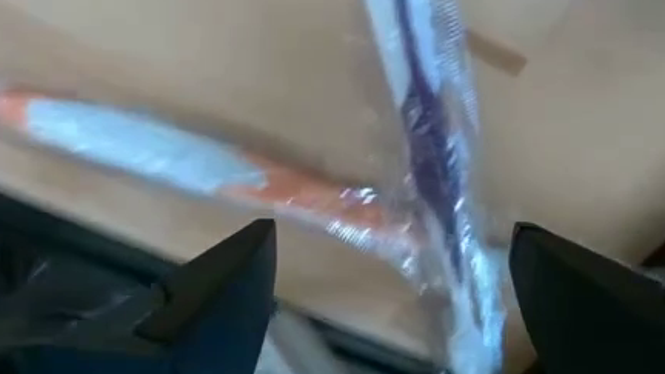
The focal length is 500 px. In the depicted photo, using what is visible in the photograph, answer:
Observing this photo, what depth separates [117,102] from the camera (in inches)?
5.06

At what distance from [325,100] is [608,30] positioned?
70mm

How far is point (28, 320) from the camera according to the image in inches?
6.39

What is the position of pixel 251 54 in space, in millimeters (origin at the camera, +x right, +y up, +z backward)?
(-20, 32, -121)

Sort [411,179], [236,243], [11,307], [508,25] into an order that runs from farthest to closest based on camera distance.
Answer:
[11,307], [411,179], [508,25], [236,243]

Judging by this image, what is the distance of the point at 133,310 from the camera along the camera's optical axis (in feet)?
0.220

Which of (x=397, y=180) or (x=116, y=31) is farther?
(x=397, y=180)

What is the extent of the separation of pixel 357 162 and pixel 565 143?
5.6 cm

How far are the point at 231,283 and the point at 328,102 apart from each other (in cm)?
6.3

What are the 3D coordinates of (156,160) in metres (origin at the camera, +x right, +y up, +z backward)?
(-0.047, 0.007, -0.134)

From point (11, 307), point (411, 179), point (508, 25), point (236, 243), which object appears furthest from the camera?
point (11, 307)

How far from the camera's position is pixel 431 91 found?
124mm

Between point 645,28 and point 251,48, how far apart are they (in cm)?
9.4

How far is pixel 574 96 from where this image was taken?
4.87 inches

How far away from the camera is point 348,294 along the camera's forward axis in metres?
0.163

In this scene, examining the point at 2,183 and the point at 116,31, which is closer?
the point at 116,31

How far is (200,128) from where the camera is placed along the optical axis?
0.433 ft

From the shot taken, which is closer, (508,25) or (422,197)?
(508,25)

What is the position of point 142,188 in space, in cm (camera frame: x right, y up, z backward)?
(-5.4, 0.0, -14.3)

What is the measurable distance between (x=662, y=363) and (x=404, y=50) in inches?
3.25

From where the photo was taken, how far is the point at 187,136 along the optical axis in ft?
0.433

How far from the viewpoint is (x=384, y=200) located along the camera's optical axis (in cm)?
14.2

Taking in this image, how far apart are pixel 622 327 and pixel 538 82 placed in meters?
0.071
